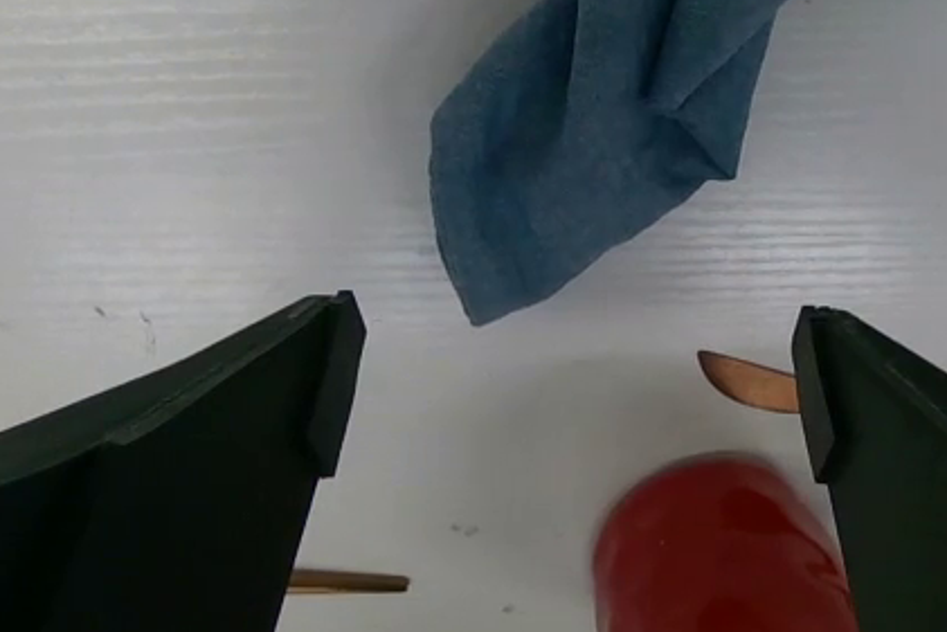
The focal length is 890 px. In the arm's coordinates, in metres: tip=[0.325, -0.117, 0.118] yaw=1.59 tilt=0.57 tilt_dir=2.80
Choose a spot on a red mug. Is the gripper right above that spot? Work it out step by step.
Red mug: pixel (725, 599)
Going straight down, the gripper lands at: (517, 183)
Error right in the picture ≈ 0.050 m
Error up in the picture ≈ -0.114 m
Picture right, in the arm's axes = (cos(yaw), sin(yaw)) = (cos(1.59), sin(1.59)) = (-0.019, 1.000)
Picture up, in the arm's axes = (-sin(yaw), cos(yaw)) = (-1.000, -0.019)
Move = error right × picture right + error up × picture up = 0.050 × (-0.019, 1.000) + (-0.114) × (-1.000, -0.019) = (0.113, 0.052) m
New position = tip + move = (0.325, -0.117) + (0.113, 0.052) = (0.438, -0.065) m
Length of the move = √(0.113² + 0.052²) = 0.124 m
Lined up (within 0.02 m)? 0.124 ≥ 0.02, so no
